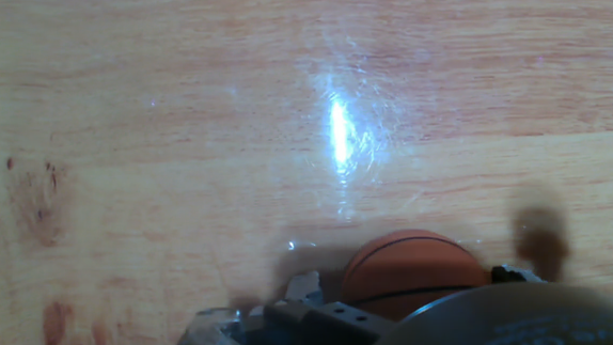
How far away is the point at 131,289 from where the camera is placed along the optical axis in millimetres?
234

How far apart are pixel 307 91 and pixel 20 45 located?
5.62 inches

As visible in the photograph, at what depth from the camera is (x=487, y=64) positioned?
231 millimetres

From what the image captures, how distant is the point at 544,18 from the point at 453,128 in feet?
0.23

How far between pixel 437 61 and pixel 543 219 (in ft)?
0.30

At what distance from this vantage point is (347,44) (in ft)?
0.77

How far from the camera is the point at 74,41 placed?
0.24 metres

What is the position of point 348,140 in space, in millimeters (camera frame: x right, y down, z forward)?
(20, -15, 233)

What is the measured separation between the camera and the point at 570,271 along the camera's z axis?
225 millimetres

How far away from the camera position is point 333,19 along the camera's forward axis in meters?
0.24

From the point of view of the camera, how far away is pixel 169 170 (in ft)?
0.78

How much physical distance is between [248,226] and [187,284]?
4.0 cm

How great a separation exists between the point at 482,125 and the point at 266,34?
0.11 meters

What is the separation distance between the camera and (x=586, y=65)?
22.9 cm

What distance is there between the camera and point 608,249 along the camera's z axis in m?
0.22

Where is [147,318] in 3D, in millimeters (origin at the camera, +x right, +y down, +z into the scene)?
(-75, 70, 233)

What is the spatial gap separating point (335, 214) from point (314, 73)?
0.227 ft

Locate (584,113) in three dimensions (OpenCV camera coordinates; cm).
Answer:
(13.3, -2.8, 22.8)
